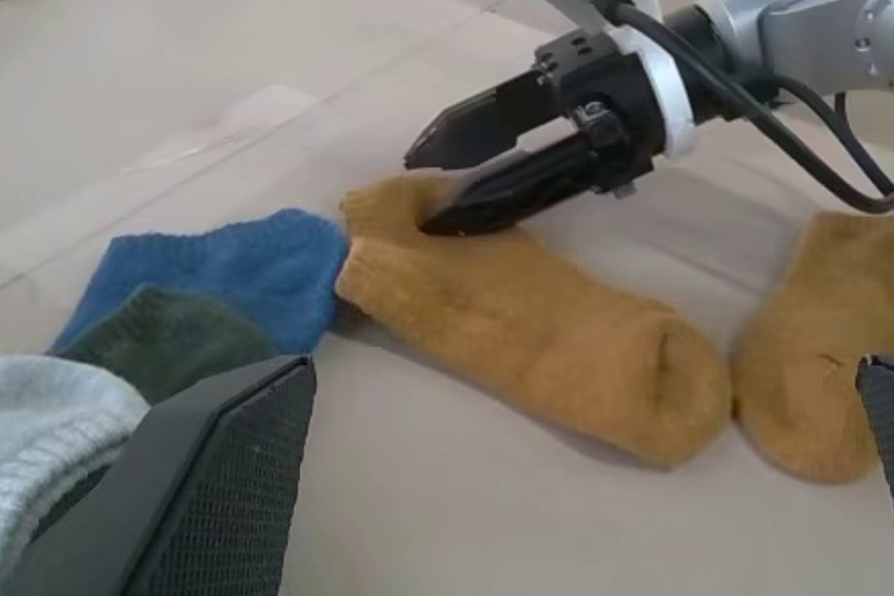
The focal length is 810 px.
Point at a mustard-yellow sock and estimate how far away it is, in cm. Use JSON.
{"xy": [597, 360], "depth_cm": 27.0}
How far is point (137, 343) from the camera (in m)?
0.245
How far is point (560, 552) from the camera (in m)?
0.230
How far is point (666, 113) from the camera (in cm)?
30.0
